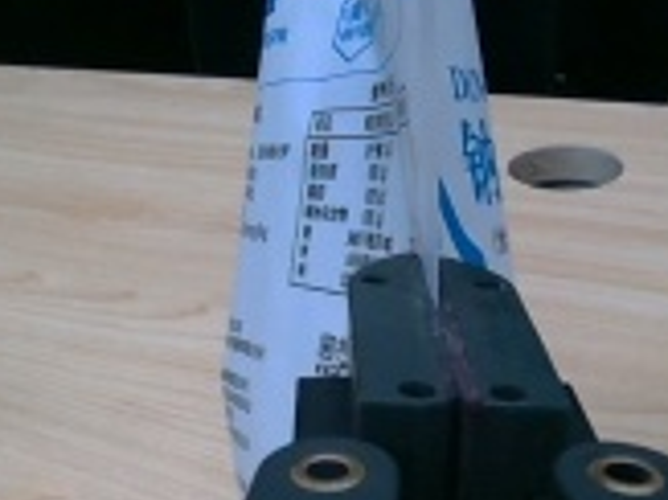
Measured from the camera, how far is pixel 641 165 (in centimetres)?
38.3

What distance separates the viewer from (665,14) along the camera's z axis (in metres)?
1.585

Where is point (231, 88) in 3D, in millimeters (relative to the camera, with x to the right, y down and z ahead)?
(-61, -96, 540)

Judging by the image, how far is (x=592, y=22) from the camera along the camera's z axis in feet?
5.245

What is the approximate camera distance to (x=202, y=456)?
247mm

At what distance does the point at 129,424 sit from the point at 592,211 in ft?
0.647

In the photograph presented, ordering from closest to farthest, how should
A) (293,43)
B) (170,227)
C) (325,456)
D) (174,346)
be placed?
(325,456), (293,43), (174,346), (170,227)

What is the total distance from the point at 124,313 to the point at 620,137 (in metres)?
0.241

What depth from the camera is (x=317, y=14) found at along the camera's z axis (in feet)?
0.424

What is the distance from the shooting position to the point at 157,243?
36.8 centimetres

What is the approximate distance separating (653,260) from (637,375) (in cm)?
6.9

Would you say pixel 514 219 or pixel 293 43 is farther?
pixel 514 219

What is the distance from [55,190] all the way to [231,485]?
24.2 cm

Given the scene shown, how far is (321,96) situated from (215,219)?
0.258 meters

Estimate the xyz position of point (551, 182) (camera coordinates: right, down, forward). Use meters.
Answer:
(0.093, -0.028, 0.380)

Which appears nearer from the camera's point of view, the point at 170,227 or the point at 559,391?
the point at 559,391

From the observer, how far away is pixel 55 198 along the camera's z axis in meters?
0.423

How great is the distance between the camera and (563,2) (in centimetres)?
151.9

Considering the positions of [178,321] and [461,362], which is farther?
[178,321]

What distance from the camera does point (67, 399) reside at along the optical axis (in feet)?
0.913

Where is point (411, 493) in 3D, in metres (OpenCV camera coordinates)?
(0.007, 0.022, 0.079)

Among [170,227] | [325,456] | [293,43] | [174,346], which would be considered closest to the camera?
[325,456]

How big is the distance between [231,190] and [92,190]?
2.76 inches
